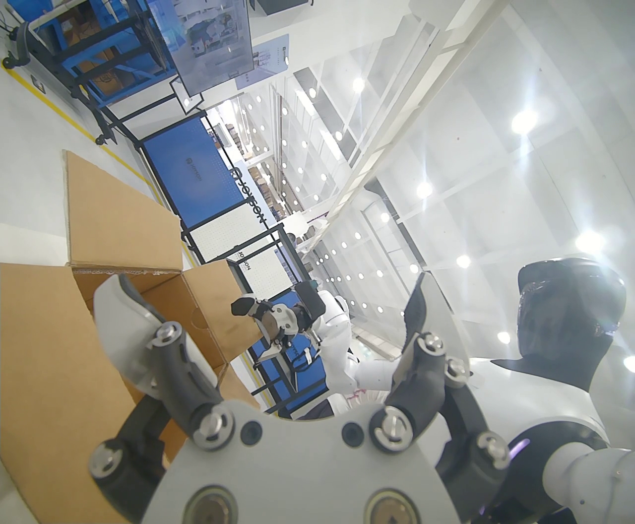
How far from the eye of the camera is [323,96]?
490.7 centimetres

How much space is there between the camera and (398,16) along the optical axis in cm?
346.0

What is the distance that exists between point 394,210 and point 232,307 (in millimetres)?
6046

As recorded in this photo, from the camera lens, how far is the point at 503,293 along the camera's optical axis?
421.4 centimetres

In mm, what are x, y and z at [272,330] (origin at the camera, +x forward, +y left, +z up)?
(460, 60, -124)

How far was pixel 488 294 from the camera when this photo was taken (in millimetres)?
4480

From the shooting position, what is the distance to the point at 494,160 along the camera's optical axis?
377.7cm

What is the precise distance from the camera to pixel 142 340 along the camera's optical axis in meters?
0.083

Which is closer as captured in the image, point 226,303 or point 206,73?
point 226,303

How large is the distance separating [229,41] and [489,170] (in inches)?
166.69

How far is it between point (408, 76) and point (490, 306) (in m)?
4.508

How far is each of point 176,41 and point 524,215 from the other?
526.4 centimetres

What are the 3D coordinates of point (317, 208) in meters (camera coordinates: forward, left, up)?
(6.314, -0.378, 1.522)

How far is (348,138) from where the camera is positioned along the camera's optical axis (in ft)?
17.224

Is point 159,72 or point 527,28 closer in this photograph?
point 159,72

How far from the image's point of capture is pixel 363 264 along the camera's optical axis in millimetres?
6753

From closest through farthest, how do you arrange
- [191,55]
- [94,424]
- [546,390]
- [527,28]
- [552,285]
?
[94,424] < [546,390] < [552,285] < [191,55] < [527,28]

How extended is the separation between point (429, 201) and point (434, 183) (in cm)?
39.7

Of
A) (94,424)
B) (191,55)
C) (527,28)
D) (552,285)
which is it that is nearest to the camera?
(94,424)

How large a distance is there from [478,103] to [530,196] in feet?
5.901

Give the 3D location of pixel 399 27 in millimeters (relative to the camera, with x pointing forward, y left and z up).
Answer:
(3764, -1643, 4073)

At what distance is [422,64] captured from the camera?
12.324 feet

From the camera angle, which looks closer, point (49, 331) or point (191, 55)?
point (49, 331)
